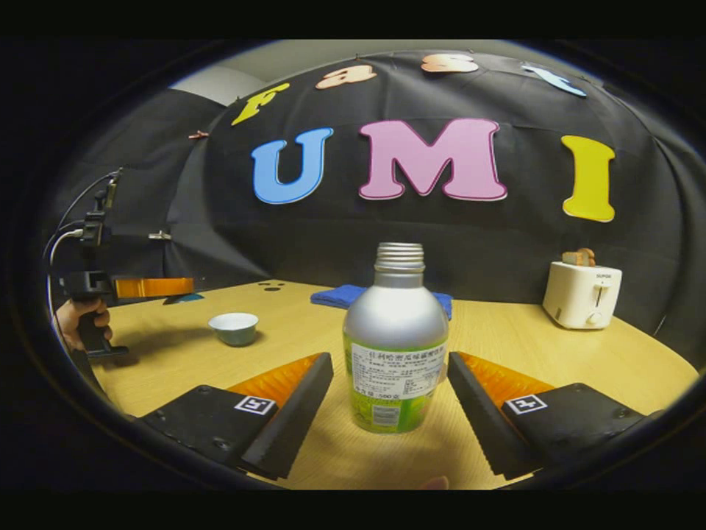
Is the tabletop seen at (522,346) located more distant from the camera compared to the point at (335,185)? No
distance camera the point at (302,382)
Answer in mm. 100
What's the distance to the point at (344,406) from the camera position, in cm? 17.5
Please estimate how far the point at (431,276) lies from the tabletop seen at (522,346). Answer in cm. 34.9
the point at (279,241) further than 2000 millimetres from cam No
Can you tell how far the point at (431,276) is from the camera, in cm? 58.1
